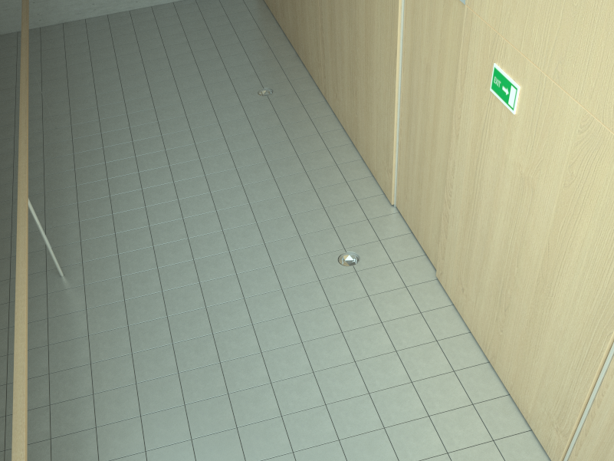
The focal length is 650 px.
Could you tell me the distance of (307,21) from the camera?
8134 millimetres

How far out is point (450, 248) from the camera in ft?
16.6

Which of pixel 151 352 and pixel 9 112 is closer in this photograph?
pixel 151 352

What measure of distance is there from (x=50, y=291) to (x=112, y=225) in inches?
38.4

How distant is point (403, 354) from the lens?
15.7ft

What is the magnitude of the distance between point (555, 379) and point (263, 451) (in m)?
1.90

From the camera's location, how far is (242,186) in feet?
22.1

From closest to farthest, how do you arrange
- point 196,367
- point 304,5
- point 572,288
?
point 572,288 < point 196,367 < point 304,5

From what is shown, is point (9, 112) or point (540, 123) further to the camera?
point (9, 112)

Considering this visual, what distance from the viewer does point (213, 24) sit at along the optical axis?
9.93m

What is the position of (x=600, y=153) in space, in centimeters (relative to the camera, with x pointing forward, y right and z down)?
(313, 132, -32)

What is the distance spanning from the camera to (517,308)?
13.5 ft

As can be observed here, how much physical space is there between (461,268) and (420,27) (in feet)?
5.49

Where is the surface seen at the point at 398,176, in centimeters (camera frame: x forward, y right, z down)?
(605, 80, -44)

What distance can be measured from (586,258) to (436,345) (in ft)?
5.63

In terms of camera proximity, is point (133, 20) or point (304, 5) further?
point (133, 20)

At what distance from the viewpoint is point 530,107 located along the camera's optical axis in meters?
3.67

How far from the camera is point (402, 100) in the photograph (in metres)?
5.64

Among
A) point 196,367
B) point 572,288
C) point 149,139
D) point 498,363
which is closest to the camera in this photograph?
point 572,288

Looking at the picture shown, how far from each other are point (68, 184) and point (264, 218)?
2.20m

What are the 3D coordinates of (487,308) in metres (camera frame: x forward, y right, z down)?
(4.56, 1.25, 0.54)

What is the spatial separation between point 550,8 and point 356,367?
2490mm

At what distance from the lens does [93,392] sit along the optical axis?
4701 millimetres
